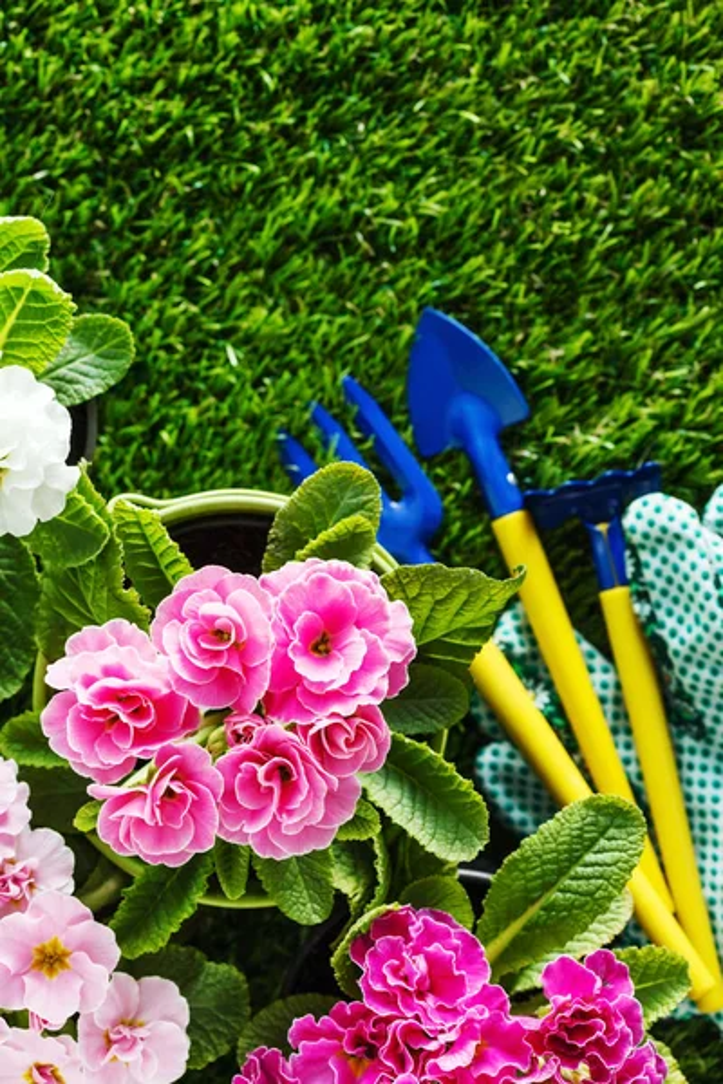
Q1. Please estimate the real-world length of the yellow tool handle seen at (568, 665), taking its longest visible dimension.
A1. About 162 mm

Q2. The green leaf seen at (561, 880) from the yellow tool handle seen at (568, 665), distance?
A2. About 181 mm

Q3. The yellow tool handle seen at (568, 665) less wide than 30 mm?
A3. Yes

Q4. distance camera the yellow tool handle seen at (568, 665)
A4. About 724 mm

Q5. How long is the green leaf seen at (561, 880), as best you can tell?
A5. About 61 mm

